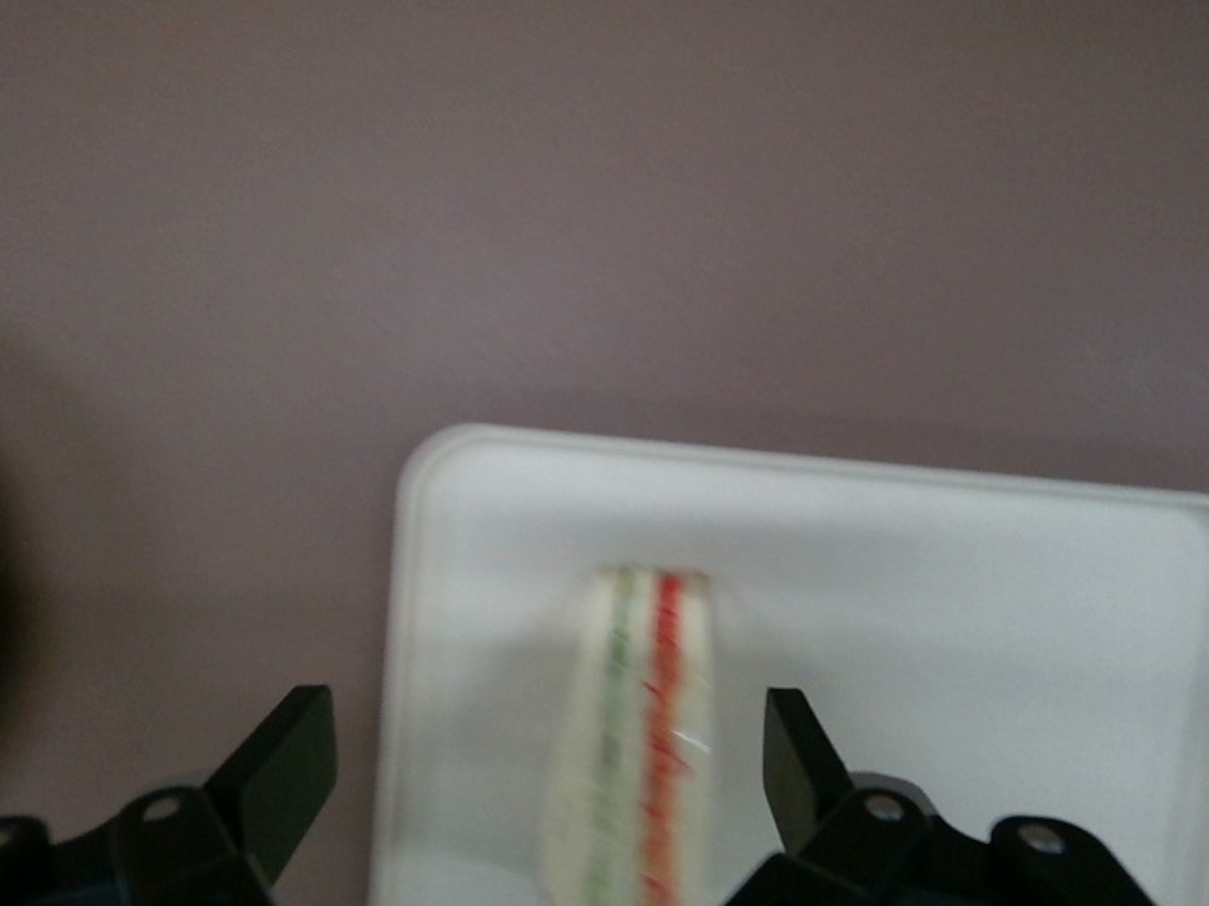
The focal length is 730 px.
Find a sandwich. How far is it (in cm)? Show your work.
Position in the image: (631, 746)
Edges: (561, 733), (712, 745)
Size in pixels = sqrt((712 - 561)**2 + (745 - 733)**2) = 151 px
Actual size ~ 5.8 cm
Depth = focal length * actual size / size in pixels = 730 * 5.8 / 151 = 28.0 cm
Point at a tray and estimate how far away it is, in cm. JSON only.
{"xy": [907, 623], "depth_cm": 32.6}
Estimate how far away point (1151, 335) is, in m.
0.318
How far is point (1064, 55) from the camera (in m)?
0.309
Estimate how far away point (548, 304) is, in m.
0.317
